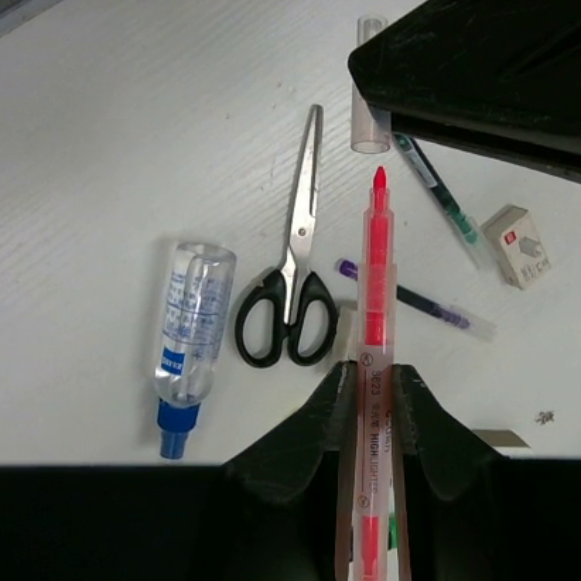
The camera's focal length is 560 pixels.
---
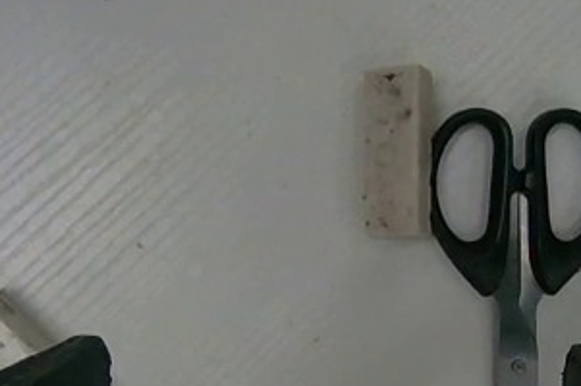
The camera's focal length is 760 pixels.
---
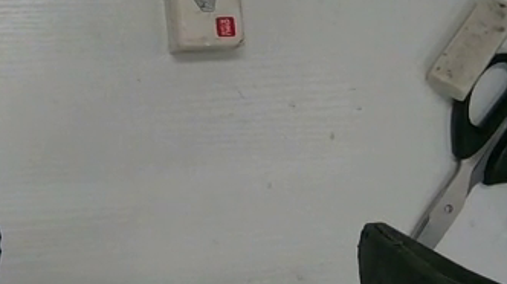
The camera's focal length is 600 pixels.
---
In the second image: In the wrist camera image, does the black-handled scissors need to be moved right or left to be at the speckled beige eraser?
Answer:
left
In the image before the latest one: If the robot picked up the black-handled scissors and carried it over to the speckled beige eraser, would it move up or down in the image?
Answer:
up
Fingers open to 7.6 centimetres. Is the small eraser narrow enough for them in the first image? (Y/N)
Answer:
Y
